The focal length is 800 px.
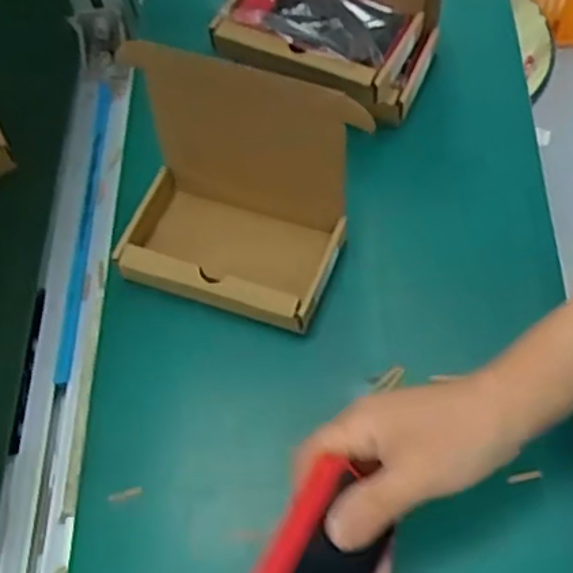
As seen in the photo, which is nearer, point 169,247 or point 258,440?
point 258,440

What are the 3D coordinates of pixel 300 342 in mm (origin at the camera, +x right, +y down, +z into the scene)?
(9, 35, 505)

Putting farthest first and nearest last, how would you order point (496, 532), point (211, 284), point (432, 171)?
point (432, 171) > point (211, 284) > point (496, 532)

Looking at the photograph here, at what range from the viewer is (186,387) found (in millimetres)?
504

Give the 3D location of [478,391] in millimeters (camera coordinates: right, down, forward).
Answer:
(90, 49, 375)

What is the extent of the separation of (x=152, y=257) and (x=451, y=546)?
24.8cm

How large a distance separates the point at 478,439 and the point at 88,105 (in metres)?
0.39

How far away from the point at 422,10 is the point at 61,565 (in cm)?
43.0

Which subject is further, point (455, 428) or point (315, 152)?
point (315, 152)

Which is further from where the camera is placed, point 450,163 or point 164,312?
point 450,163

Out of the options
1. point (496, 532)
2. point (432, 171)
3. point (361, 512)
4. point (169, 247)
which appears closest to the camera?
point (361, 512)

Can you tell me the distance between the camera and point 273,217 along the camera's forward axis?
55.0cm

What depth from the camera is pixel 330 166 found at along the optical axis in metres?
0.49

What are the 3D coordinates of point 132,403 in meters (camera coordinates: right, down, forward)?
(-0.096, 0.073, 0.505)

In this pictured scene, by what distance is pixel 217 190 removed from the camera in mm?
550

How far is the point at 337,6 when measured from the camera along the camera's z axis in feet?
1.86

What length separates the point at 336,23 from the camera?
0.56 meters

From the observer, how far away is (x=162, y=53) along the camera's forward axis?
462mm

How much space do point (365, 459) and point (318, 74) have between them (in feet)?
0.92

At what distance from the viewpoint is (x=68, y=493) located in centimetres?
47.5

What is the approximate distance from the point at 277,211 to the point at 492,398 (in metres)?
0.22

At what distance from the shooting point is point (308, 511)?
36.1 centimetres

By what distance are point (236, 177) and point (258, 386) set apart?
141 millimetres
